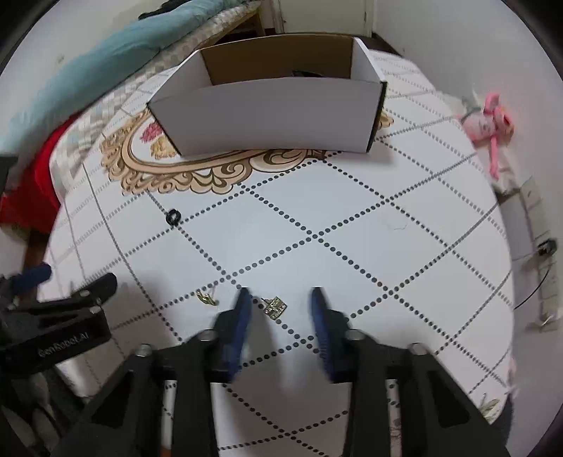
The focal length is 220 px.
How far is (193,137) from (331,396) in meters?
0.22

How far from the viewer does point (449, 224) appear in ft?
0.43

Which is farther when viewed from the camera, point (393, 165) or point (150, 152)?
point (150, 152)

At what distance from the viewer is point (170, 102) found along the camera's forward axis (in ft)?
0.41

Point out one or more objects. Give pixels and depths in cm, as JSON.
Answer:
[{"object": "gold earring", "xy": [207, 298], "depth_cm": 13.3}, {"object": "square earring", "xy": [275, 307], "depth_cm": 12.7}]

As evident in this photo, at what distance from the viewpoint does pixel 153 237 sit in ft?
0.51

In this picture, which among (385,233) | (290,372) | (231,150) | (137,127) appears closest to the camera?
(290,372)

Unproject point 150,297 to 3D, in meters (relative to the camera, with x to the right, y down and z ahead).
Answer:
(-0.097, 0.044, 0.137)

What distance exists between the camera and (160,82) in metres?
0.29

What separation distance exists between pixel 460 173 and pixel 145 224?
0.29 meters

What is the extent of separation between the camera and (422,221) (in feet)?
0.45

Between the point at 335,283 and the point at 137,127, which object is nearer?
the point at 335,283

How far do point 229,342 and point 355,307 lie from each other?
0.08 m

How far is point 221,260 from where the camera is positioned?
142mm

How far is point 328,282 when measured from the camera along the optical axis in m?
0.13

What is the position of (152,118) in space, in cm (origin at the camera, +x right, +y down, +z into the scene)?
(-17.7, -16.6, 22.9)

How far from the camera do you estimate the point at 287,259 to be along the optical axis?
13.7cm

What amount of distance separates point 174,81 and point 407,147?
223mm
